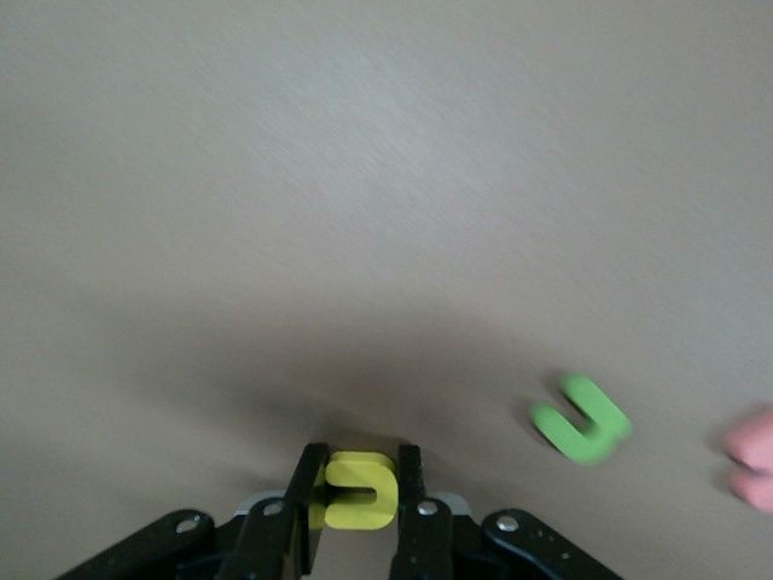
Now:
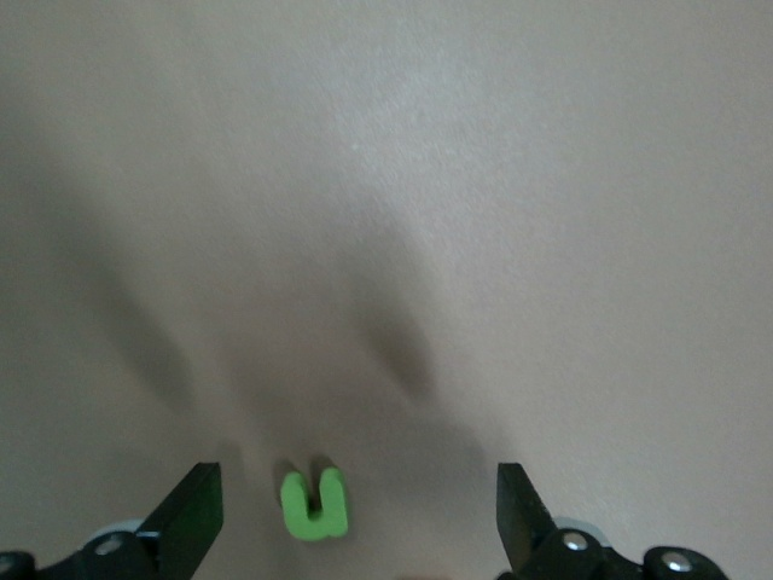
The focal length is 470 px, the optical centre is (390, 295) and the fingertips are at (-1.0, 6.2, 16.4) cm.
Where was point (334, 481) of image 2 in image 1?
[586, 387]
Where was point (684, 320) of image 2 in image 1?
out of view
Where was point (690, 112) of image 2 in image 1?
out of view
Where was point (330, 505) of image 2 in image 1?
[599, 410]
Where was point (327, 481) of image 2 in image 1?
[580, 392]
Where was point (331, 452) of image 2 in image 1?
[557, 361]
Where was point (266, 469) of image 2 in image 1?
[505, 419]
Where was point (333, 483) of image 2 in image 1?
[587, 390]
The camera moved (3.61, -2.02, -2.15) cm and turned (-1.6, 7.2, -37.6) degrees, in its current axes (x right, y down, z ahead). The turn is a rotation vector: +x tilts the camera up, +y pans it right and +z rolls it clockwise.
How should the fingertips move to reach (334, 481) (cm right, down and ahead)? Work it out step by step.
Same point in image 1: (586, 387)
Lens distortion: small
Without the rotation = (586, 387) rotated by (1.6, -7.2, 37.6) degrees = (435, 450)
Shift in x = 435 - 334 = 101 px
Pixels from centre = 435 - 390 = 45 px
Depth = (focal length * move right - pixels from centre * move ahead) / shift = (470 * 3.61 - 45 * (-2.15)) / 101 = (1696.7 - (-96.75)) / 101 = 1793.45 / 101 = 17.8 cm
Right of the camera = (x - centre x) * depth / focal length = (334 - 390) * 17.8 / 470 = -2.1 cm
Down from the camera = (y - centre y) * depth / focal length = (481 - 295) * 17.8 / 470 = 7.0 cm
From the fingertips = (right, down, depth) - fingertips = (-2.1, 7.0, 17.8) - (-1.0, 6.2, 16.4) = (-1.1, 0.8, 1.4) cm
Between the fingers? maybe
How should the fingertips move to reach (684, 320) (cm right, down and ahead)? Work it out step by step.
Same point in image 1: out of view, so can't triangulate
Estimated depth: about 18.0 cm
Right of the camera = (x - centre x) * depth / focal length = (684 - 390) * 18.0 / 470 = 11.3 cm
Down from the camera = (y - centre y) * depth / focal length = (320 - 295) * 18.0 / 470 = 1.0 cm
From the fingertips = (right, down, depth) - fingertips = (11.3, 1.0, 18.0) - (-1.0, 6.2, 16.4) = (12.3, -5.2, 1.6) cm
Between the fingers? no
